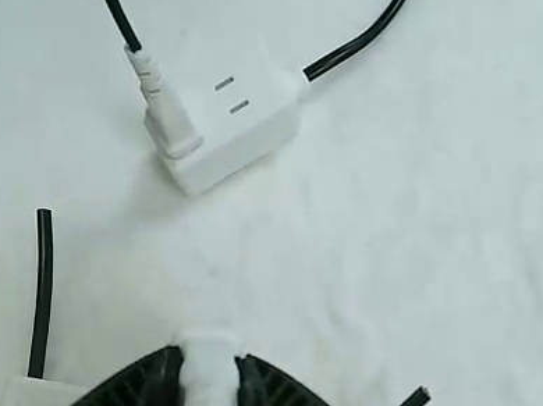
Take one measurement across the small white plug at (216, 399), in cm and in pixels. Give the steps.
Actual span ≈ 1.1 cm
Opposite edges: (184, 399), (237, 399)
Span in the image = 237 - 184 = 53 px
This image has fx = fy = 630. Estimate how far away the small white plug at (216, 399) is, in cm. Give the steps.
Distance from the camera = focal length · actual span / span in the image = 630 · 1.1 / 53 = 13.1 cm
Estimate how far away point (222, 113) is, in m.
0.205
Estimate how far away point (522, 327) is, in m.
0.178
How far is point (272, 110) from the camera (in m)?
0.202
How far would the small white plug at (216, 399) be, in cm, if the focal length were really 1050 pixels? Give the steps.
Distance from the camera = focal length · actual span / span in the image = 1050 · 1.1 / 53 = 21.8 cm
